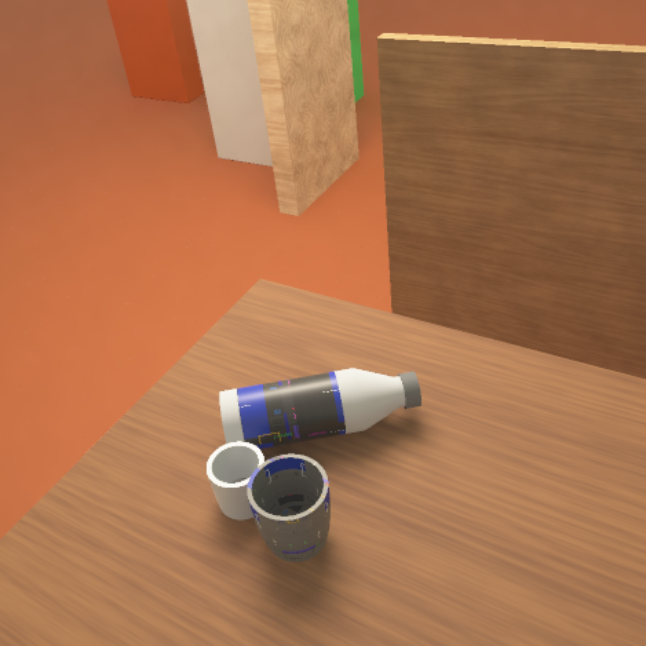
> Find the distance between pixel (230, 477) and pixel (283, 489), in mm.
56 mm
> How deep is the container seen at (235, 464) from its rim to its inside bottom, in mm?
37 mm
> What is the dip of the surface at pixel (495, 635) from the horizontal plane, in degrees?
0 deg
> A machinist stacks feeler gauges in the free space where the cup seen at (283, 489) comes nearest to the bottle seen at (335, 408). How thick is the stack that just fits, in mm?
49 mm
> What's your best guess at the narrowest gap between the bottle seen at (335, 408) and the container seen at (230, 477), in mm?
12 mm
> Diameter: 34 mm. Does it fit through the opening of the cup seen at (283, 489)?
Yes
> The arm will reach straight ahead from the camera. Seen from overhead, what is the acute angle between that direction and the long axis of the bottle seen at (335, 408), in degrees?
85 deg
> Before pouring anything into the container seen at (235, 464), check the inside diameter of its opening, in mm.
37 mm
